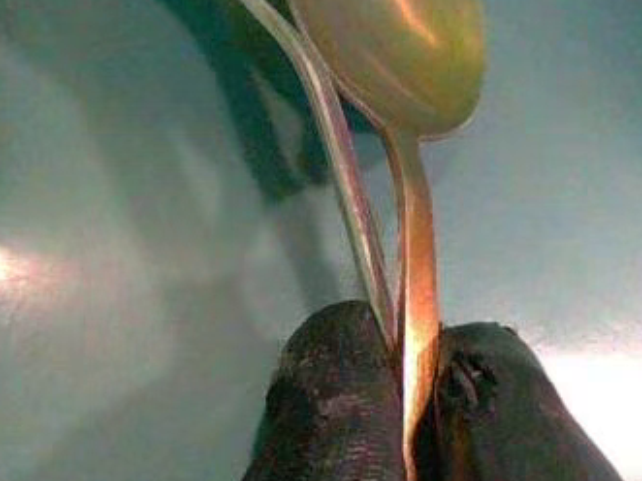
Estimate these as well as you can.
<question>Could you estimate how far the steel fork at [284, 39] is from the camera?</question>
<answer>11.1 centimeters</answer>
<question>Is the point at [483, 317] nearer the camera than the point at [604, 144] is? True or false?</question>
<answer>True</answer>
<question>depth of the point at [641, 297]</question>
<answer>13.8 centimeters</answer>
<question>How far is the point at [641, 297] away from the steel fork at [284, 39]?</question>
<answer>7.7 centimeters</answer>
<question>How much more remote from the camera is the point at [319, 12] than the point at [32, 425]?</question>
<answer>2.1 centimeters</answer>
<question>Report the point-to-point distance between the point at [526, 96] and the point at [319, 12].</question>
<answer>4.8 centimeters</answer>
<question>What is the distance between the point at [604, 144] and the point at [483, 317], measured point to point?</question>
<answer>4.6 centimeters</answer>
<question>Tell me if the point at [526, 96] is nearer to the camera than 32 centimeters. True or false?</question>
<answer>True</answer>
